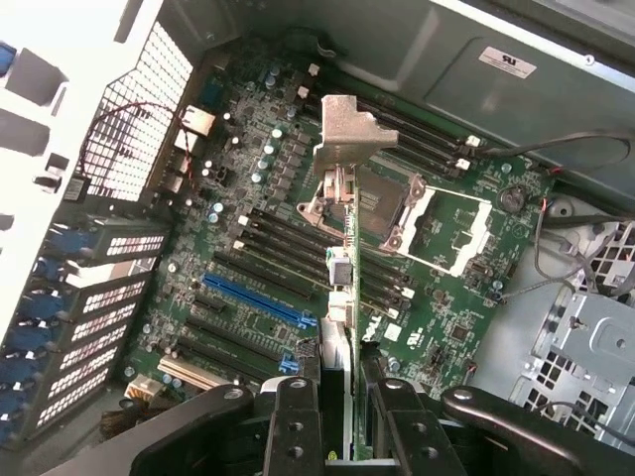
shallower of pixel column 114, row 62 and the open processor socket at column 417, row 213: pixel column 114, row 62
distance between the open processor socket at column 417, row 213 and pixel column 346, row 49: 141 mm
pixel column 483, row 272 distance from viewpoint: 324 mm
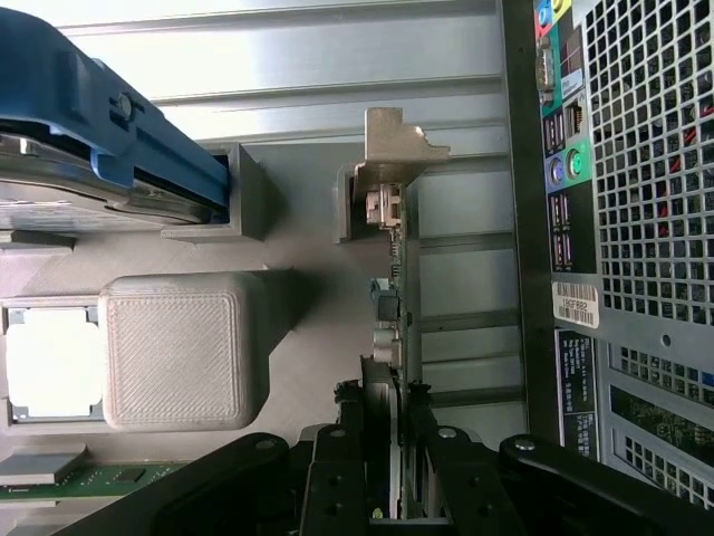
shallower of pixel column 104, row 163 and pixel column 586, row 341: pixel column 104, row 163
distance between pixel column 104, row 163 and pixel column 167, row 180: 34 mm
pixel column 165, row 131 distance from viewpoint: 115 mm
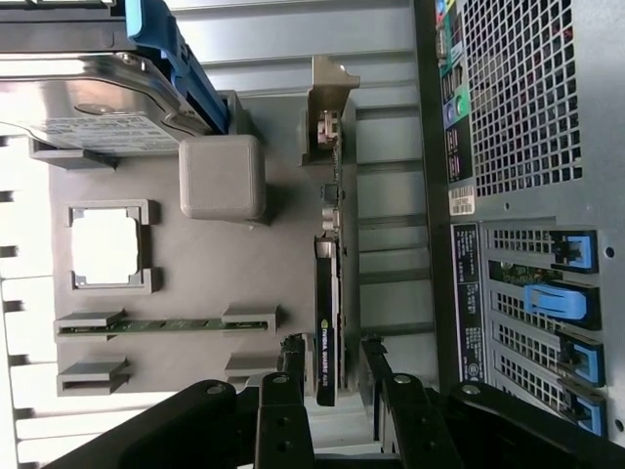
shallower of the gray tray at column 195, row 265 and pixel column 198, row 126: pixel column 198, row 126
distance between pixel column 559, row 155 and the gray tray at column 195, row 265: 223 mm
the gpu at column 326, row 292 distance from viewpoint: 200 mm
